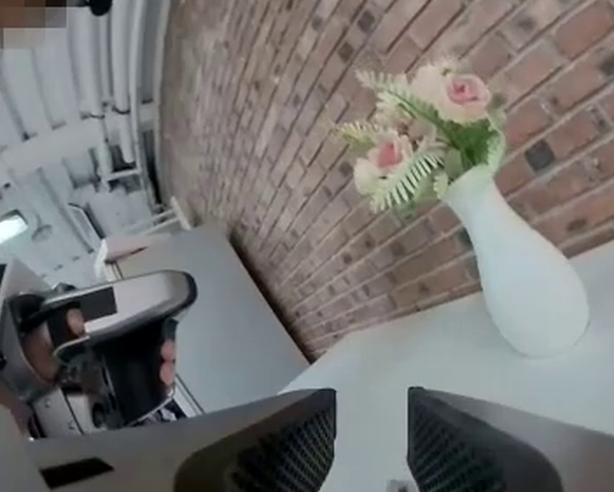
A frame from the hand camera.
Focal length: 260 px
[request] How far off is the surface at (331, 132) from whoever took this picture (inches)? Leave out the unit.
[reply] 25.2
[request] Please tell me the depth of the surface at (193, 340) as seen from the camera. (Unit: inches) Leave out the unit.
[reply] 42.3
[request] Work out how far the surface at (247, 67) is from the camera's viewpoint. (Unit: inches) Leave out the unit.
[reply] 31.4
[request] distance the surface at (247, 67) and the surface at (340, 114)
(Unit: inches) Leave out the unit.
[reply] 17.3
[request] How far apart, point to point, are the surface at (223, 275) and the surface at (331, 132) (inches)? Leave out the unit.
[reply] 34.1
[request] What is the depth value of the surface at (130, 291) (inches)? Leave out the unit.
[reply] 6.6
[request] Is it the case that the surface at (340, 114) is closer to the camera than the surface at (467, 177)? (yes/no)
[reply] No
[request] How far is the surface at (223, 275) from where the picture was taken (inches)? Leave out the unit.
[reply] 49.2
